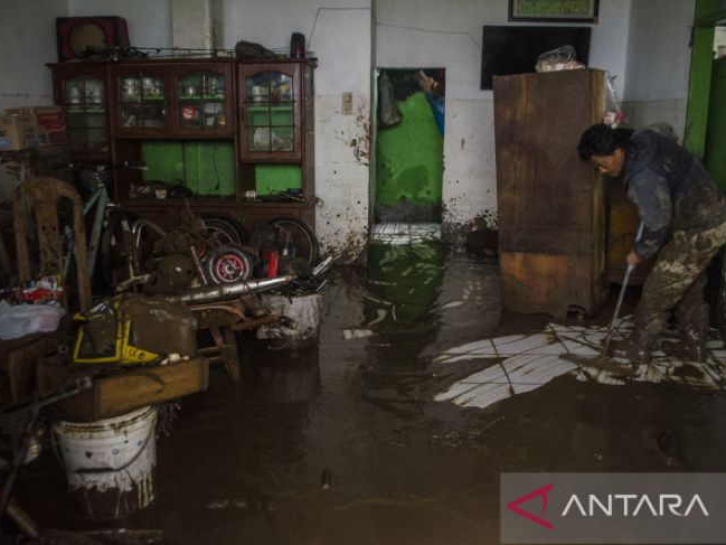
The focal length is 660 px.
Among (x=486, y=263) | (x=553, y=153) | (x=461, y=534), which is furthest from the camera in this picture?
(x=486, y=263)

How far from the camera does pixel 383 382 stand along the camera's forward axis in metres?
4.12

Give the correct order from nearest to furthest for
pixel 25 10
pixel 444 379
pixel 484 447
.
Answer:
1. pixel 484 447
2. pixel 444 379
3. pixel 25 10

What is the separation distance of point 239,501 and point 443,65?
264 inches

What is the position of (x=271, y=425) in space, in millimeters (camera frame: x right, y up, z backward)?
(-492, -824, -3542)

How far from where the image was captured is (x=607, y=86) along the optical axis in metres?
5.17

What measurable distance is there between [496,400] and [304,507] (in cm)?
147

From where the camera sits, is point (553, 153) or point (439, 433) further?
point (553, 153)

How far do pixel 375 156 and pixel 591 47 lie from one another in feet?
10.5

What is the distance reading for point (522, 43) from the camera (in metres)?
7.94

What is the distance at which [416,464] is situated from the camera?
3.10 metres

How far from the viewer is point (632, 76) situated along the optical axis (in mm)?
7561

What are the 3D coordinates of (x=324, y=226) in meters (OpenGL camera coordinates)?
(-0.43, 0.52, -7.46)

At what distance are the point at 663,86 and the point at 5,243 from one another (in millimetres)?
6200

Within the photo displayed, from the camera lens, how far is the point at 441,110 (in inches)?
361

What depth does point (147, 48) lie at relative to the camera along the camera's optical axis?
22.9ft

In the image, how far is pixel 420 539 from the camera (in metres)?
2.55

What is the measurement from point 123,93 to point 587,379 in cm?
522

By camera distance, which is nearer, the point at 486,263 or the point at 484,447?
the point at 484,447

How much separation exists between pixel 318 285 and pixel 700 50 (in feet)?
13.3

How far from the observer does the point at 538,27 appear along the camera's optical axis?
311 inches

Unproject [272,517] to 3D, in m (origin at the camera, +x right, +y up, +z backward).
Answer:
(-0.37, -1.01, -2.71)

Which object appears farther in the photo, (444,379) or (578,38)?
(578,38)
